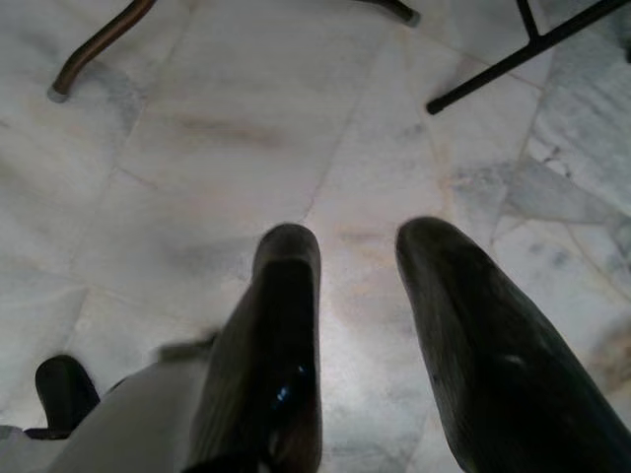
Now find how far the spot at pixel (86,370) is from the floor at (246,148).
~39.9cm
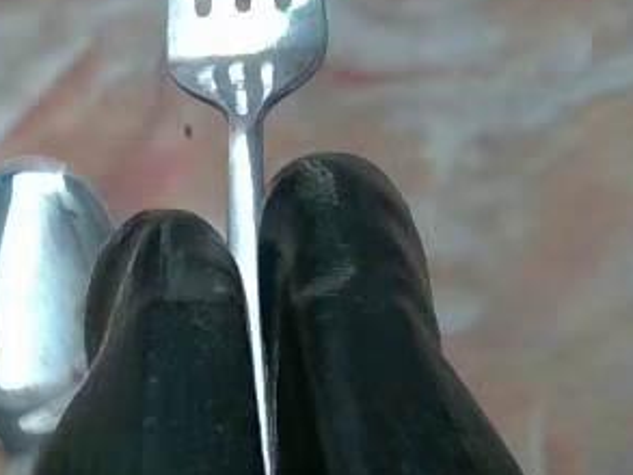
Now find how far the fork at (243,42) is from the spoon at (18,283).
~6.5cm
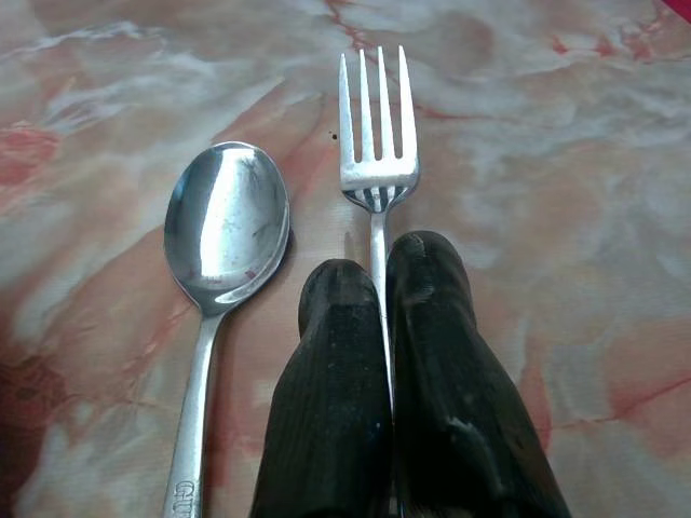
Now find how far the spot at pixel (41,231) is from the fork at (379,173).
~12.0cm
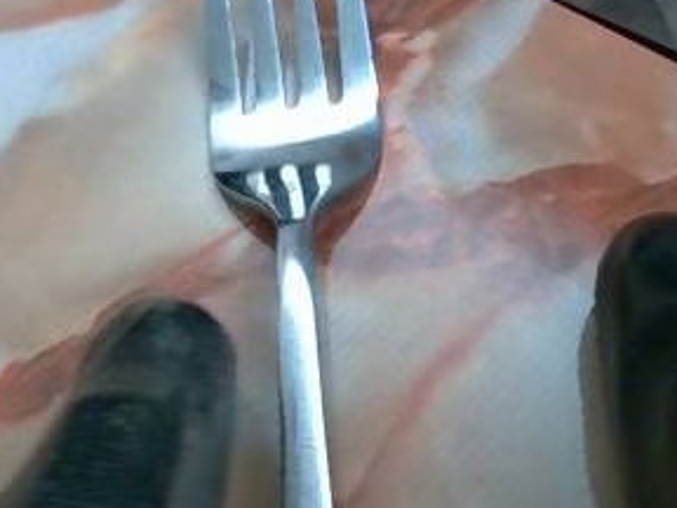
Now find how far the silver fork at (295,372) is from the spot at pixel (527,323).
~2.7cm
